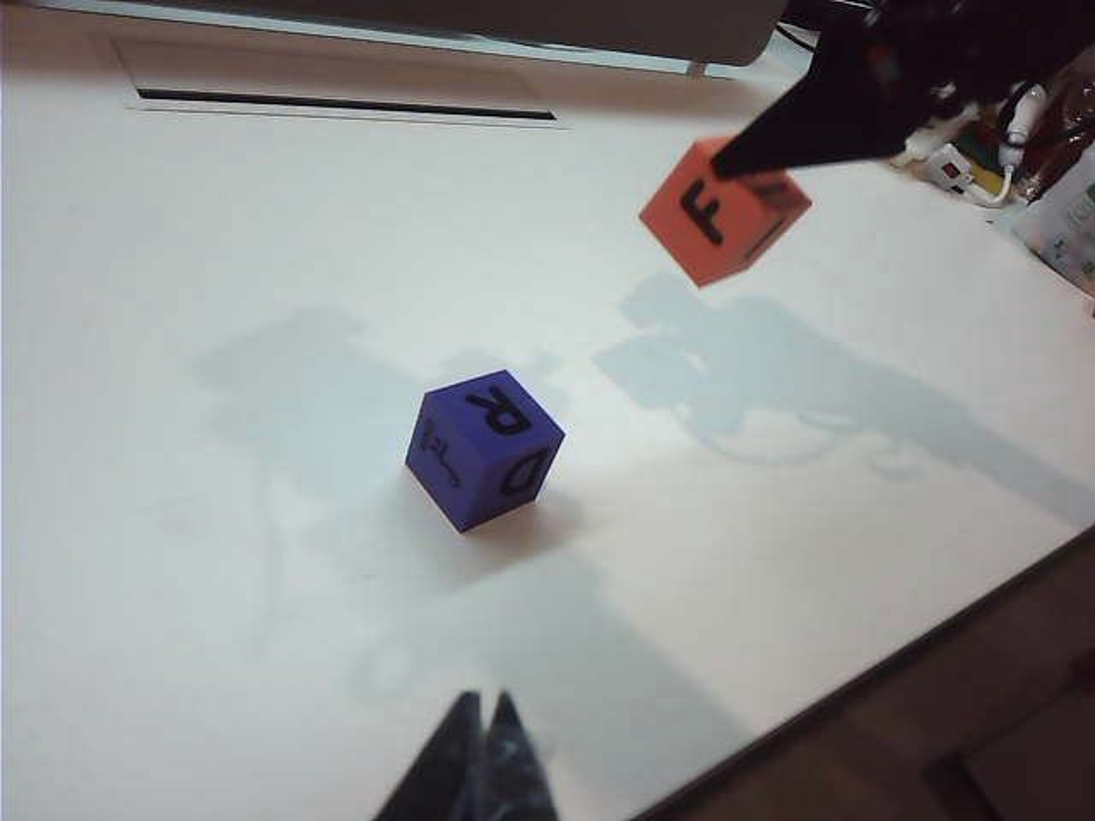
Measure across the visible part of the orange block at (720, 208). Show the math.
True size: about 5.8 cm
Edge pixels: (676, 164), (763, 251)
Size in the image = sqrt((763 - 676)^2 + (251 - 164)^2) = 123 px
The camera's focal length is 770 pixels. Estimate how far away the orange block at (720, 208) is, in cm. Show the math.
Depth = focal length * true size / size in the image = 770 * 5.8 / 123 = 36.3 cm
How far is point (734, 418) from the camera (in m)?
0.520
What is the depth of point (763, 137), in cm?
33.9
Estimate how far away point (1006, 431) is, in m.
0.626
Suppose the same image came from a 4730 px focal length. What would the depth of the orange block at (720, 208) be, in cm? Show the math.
Depth = focal length * true size / size in the image = 4730 * 5.8 / 123 = 223.0 cm
